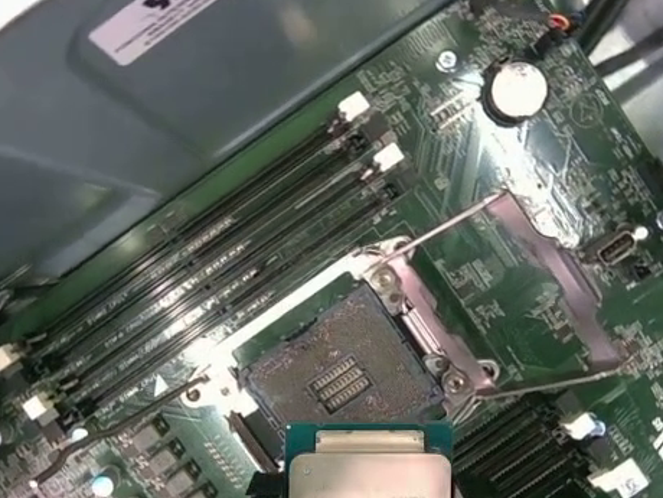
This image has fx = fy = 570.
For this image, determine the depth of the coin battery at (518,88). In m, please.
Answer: 0.206
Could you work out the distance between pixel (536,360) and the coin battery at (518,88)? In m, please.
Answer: 0.100
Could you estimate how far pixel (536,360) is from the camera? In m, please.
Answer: 0.213
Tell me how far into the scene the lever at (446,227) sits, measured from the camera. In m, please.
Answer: 0.212
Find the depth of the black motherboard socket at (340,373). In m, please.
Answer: 0.211
